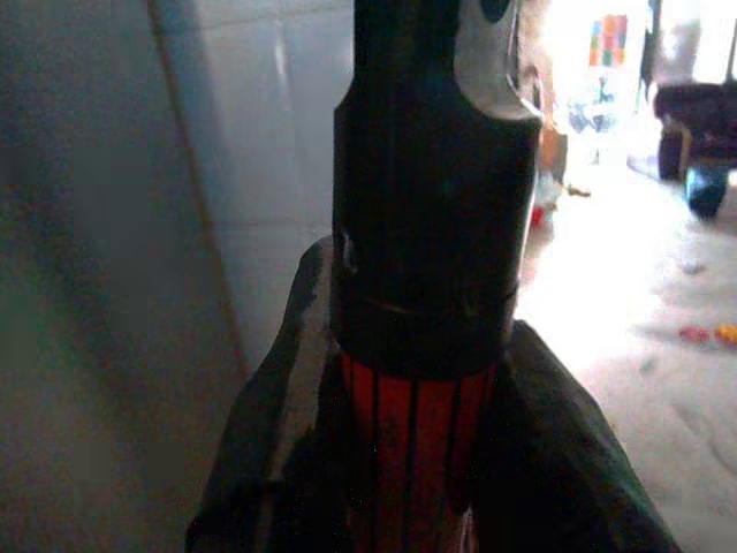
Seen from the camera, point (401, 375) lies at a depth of 5.8 centimeters.
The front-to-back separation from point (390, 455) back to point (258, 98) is 45.6 centimeters.
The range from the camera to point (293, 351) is 6.5 centimeters.
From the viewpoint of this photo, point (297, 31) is 48.0 centimeters away.
